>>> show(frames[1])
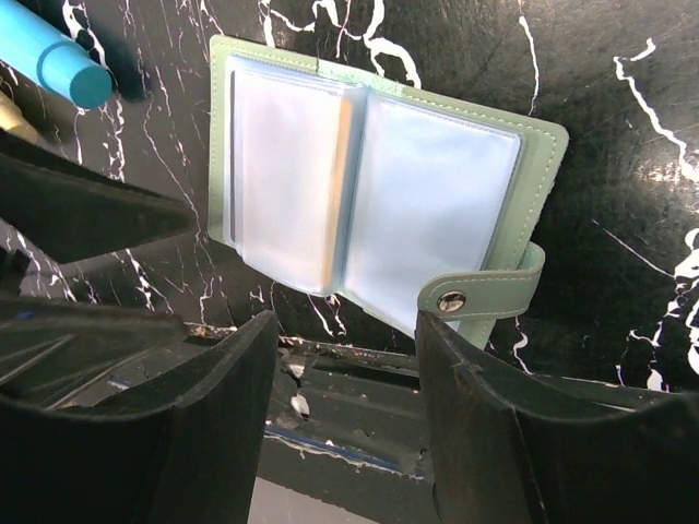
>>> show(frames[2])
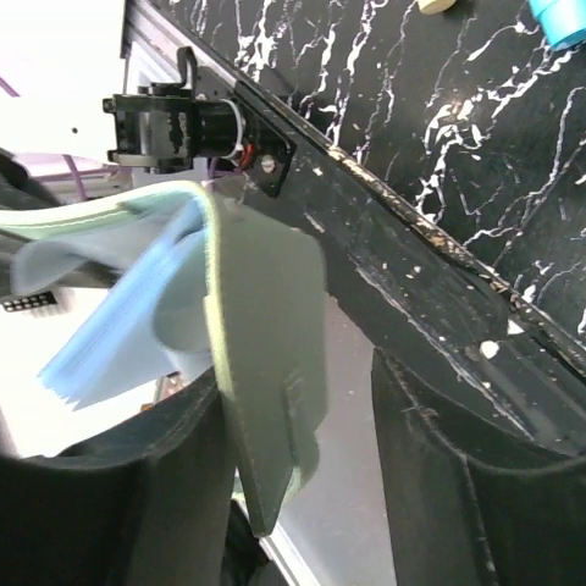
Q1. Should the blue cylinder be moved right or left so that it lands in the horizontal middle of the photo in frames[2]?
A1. Left

